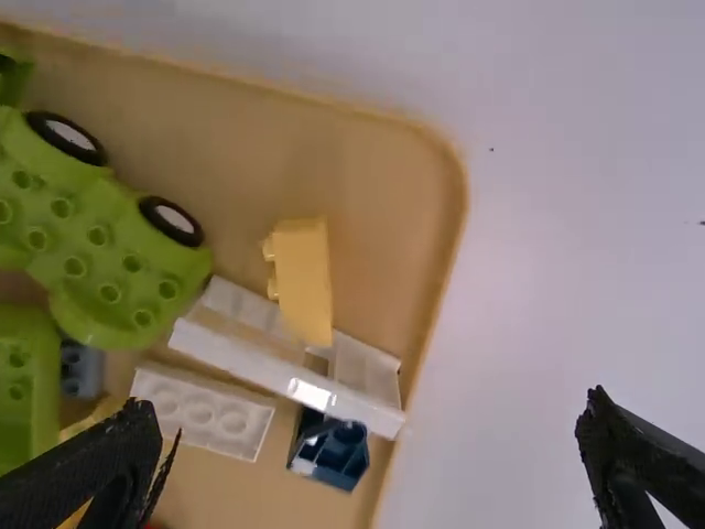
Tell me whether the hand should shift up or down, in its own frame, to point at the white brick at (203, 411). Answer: In gripper coordinates, pointing straight at the white brick at (203, 411) requires the gripper to move down.
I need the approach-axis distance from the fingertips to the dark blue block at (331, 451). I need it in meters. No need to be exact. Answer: For the fingertips to be even with the dark blue block at (331, 451), the arm must advance 0.06 meters.
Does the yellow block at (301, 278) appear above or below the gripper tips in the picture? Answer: The yellow block at (301, 278) appears above the gripper tips in the picture.
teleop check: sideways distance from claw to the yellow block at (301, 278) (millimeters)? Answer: The side offset from the fingertips to the yellow block at (301, 278) works out to 25 millimeters to the left.
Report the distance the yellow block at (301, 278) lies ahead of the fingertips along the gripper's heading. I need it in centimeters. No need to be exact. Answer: The approach-axis offset between the TCP and the yellow block at (301, 278) is 8 centimeters.
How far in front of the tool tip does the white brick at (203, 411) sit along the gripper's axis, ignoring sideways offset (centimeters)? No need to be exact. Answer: The white brick at (203, 411) lies ahead of the gripper tips, along the gripper axis, by 8 centimeters.
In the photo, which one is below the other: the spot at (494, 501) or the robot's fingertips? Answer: In the photo, the spot at (494, 501) is below the robot's fingertips.
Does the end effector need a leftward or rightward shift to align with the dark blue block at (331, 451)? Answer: Measured against the claw, the dark blue block at (331, 451) lies left.
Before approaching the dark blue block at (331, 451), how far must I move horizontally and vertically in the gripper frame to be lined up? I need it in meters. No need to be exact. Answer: The alignment correction needed for the dark blue block at (331, 451) in the end effector's frame is 0.01 meters to the left and 0.08 meters down.
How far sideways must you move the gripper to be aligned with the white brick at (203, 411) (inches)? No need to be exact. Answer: The off-center distance of the white brick at (203, 411) from the gripper centerline is 3 inches to the left.
